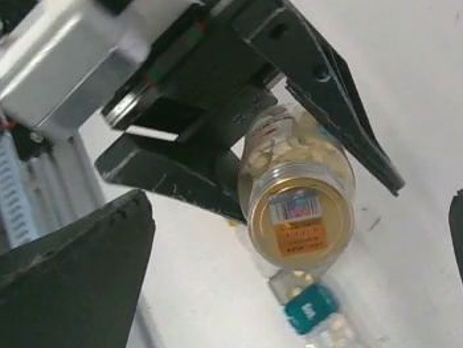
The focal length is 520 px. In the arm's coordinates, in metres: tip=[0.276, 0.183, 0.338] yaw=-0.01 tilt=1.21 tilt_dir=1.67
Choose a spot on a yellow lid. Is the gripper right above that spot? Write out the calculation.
Yellow lid: pixel (300, 218)
Where the gripper would land: (333, 221)
Gap right in the image ~ -0.011 m
Gap up in the image ~ 0.000 m
Image right, in the arm's axes = (cos(yaw), sin(yaw)) = (cos(-0.01), sin(-0.01)) = (1.000, -0.010)
Image up, in the arm's axes = (-sin(yaw), cos(yaw)) = (0.010, 1.000)
Move = gap right * image right + gap up * image up = -0.011 * (1.000, -0.010) + 0.000 * (0.010, 1.000) = (-0.011, 0.000) m
Target = tip + move = (0.276, 0.183) + (-0.011, 0.000) = (0.265, 0.183) m
Distance to move = sqrt((-0.011)**2 + 0.000**2) = 0.011 m
Lined up (within 0.02 m)? 0.011 < 0.02, so yes
